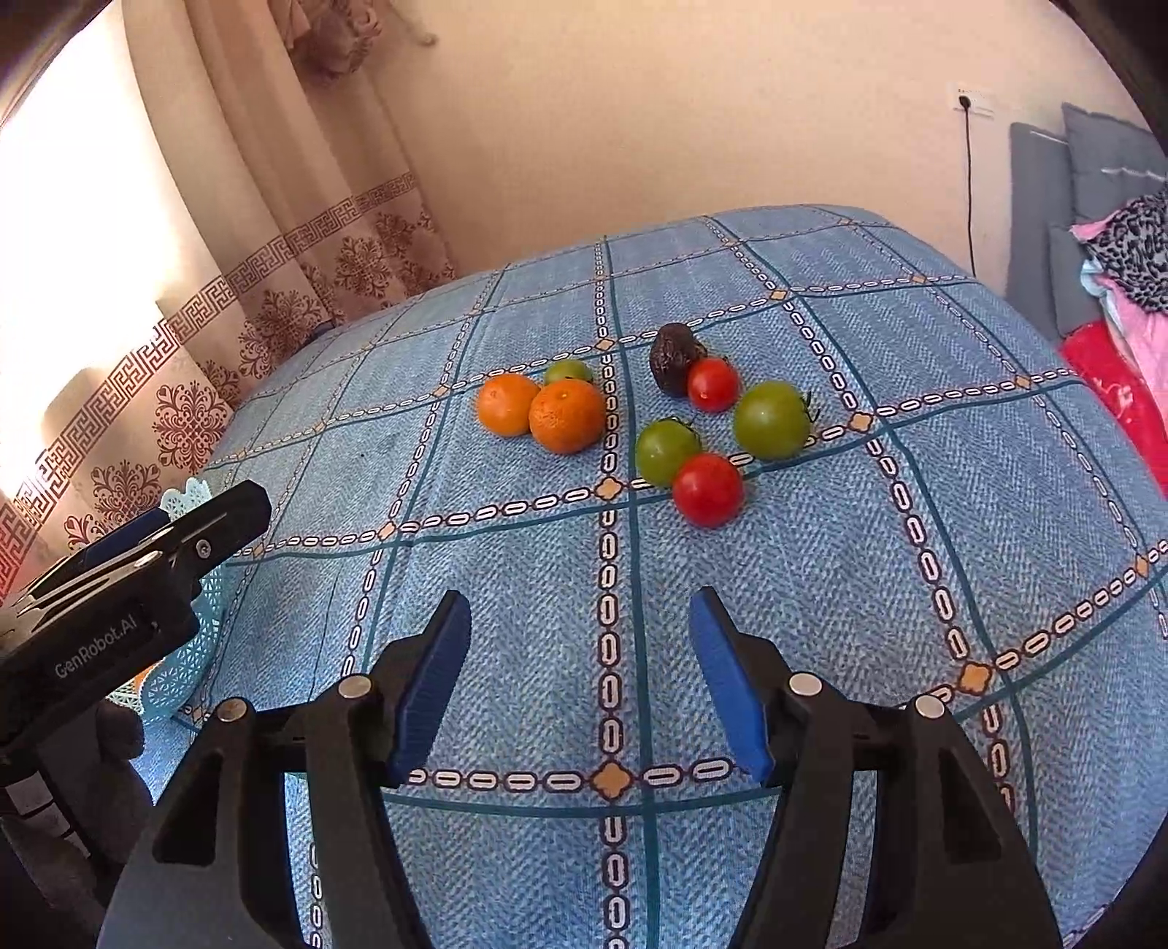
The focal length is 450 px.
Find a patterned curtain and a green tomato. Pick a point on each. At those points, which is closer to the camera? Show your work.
Patterned curtain: pixel (241, 322), depth ≈ 49.0 cm
Green tomato: pixel (665, 451), depth ≈ 18.8 cm
Comparison: 18.8 < 49.0
Answer: green tomato
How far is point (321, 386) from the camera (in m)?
0.404
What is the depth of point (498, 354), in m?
0.331
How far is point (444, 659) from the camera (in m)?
0.091
